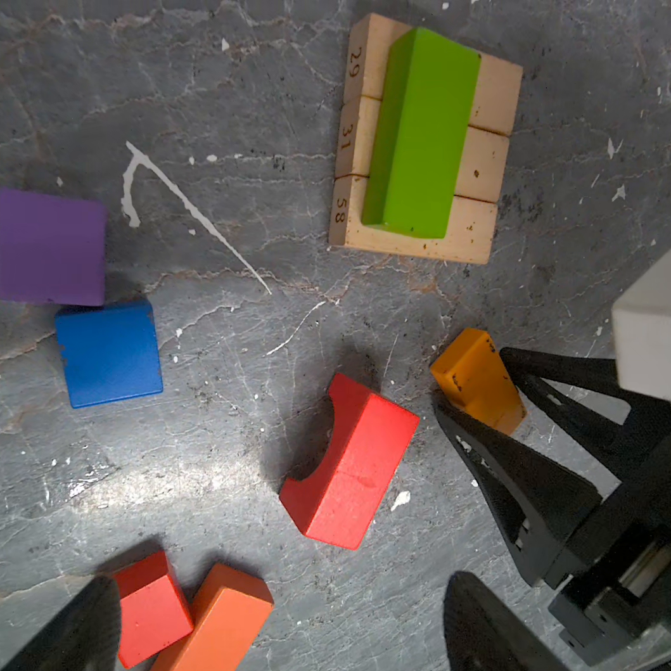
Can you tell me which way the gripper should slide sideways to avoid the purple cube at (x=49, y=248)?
Right
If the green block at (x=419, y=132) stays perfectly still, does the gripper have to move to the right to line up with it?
Yes
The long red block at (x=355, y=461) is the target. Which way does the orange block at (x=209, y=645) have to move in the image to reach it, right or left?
Right
